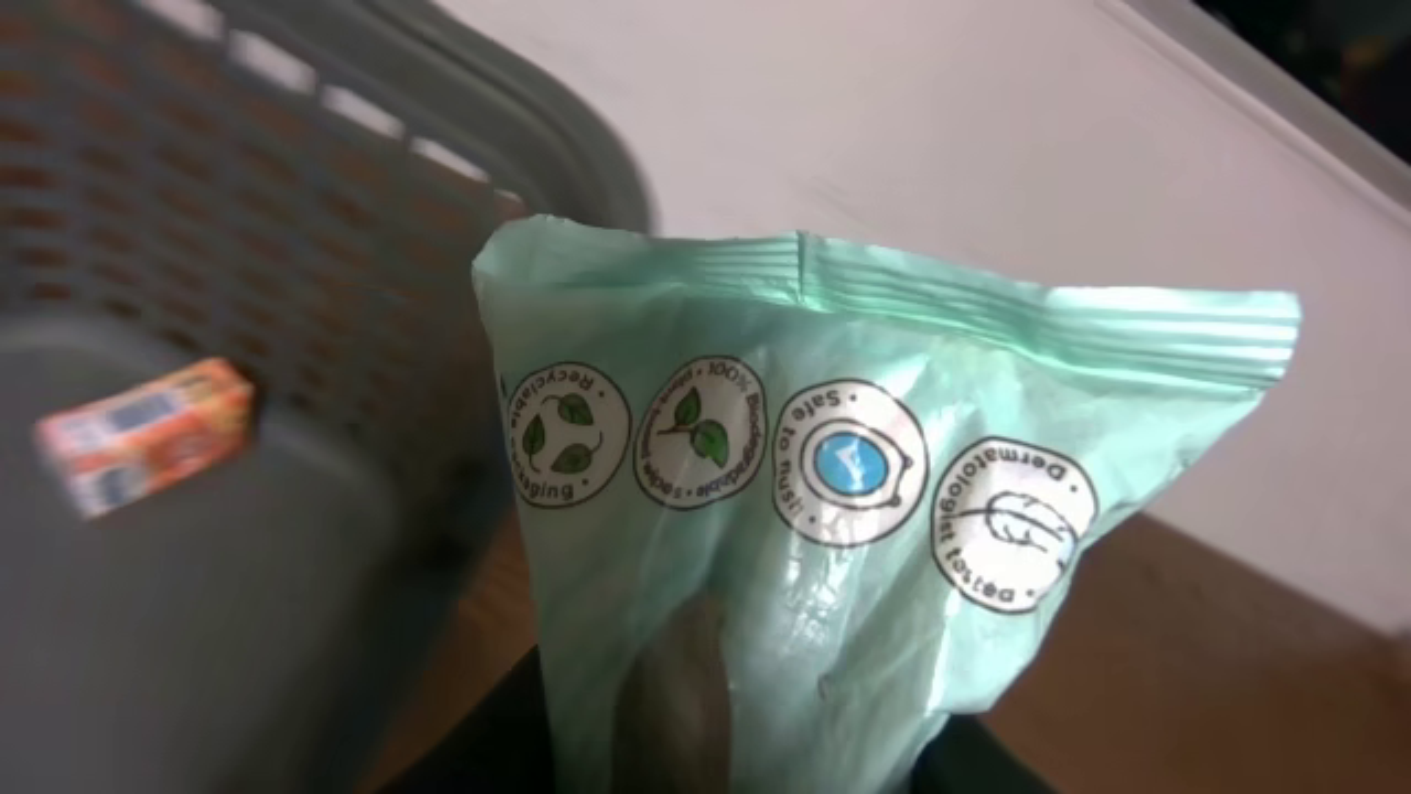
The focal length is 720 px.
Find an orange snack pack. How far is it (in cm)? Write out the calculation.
Location: (124, 444)
Opposite edges: (133, 388), (172, 482)
Apparent size = √((172 − 133)² + (482 − 388)²) = 102 px
Real size ≈ 4.9 cm
Distance = focal length × real size ÷ apparent size = 720 × 4.9 ÷ 102 = 34.6 cm
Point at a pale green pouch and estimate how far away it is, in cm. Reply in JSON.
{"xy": [841, 428], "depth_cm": 7.1}
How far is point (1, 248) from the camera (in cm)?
33.1
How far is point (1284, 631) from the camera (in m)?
0.794
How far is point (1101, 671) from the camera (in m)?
0.624
